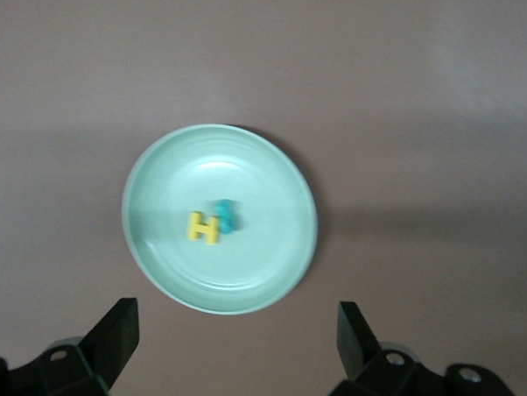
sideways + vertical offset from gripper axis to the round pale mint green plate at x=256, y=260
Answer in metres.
0.006 right, then 0.031 down
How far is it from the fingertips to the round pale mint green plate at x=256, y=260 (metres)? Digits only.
0.199
